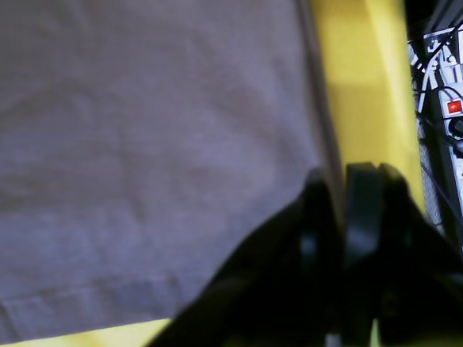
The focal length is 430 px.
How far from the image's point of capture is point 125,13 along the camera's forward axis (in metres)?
0.18

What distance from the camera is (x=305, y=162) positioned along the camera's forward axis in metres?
0.15

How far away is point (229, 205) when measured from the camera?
0.560 feet

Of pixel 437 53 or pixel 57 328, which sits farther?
pixel 437 53

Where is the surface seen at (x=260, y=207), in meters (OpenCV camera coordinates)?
(0.011, 0.013, 0.162)

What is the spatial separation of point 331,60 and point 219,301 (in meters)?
0.11

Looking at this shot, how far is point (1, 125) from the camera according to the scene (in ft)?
0.65

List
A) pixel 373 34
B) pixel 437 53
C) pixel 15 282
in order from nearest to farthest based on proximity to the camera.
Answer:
1. pixel 373 34
2. pixel 15 282
3. pixel 437 53

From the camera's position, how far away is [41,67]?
7.47 inches

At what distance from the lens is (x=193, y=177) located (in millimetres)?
177

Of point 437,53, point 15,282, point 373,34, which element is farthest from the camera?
point 437,53

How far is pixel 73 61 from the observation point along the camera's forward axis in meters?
0.19

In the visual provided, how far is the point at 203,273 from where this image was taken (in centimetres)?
18.2

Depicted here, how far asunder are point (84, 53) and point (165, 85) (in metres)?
0.03

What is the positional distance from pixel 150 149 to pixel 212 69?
0.04 m

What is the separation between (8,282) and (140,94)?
0.336 feet

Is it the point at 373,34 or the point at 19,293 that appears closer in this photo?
the point at 373,34

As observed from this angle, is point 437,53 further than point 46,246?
Yes

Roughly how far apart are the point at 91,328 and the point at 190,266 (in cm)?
5.5

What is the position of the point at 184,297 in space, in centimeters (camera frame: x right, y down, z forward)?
(-1.8, 5.1, 18.6)

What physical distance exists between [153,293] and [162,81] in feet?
0.28

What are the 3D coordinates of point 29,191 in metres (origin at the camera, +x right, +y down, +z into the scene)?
(-0.078, 0.008, 0.200)

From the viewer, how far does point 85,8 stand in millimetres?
181
